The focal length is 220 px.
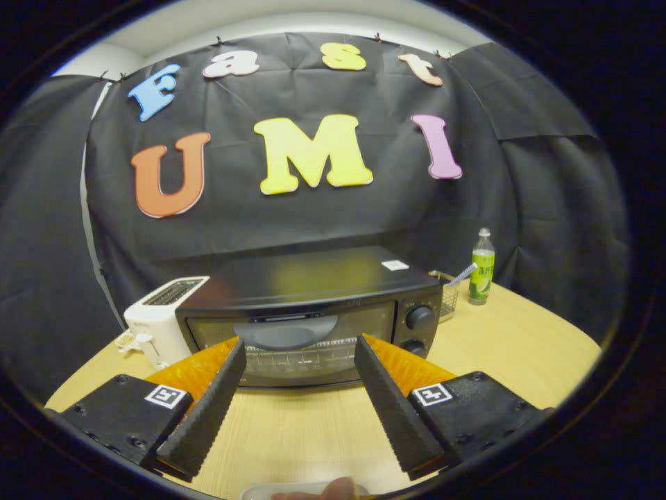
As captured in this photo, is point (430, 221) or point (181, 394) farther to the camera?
point (430, 221)

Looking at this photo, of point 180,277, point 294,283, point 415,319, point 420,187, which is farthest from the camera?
point 420,187

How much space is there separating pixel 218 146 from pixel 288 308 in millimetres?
652

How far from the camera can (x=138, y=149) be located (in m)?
0.479

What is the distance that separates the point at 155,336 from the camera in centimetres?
23.1

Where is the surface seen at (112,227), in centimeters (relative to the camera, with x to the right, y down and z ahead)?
(-76.4, -9.9, 48.6)

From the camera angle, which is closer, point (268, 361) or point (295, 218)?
point (268, 361)

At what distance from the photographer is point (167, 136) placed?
512mm

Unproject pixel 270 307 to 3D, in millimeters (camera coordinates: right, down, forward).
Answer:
(-64, 71, 222)

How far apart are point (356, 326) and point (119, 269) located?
0.841m

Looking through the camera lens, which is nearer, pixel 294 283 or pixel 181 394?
pixel 181 394

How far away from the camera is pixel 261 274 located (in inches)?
13.14

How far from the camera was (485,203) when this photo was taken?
2.497 feet

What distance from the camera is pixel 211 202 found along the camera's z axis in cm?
58.8

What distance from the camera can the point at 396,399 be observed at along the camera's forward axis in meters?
0.071

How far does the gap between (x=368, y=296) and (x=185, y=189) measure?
0.651 m

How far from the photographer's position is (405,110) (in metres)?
0.677

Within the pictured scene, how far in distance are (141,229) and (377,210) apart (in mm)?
787

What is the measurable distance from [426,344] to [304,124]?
29.73 inches

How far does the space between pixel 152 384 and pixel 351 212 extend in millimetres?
668

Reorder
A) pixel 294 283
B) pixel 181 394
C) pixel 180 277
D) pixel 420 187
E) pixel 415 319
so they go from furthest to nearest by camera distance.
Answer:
pixel 420 187 > pixel 180 277 > pixel 294 283 > pixel 415 319 > pixel 181 394

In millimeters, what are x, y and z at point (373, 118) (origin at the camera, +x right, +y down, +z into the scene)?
(168, -543, 666)

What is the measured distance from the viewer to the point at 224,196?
1.956 feet
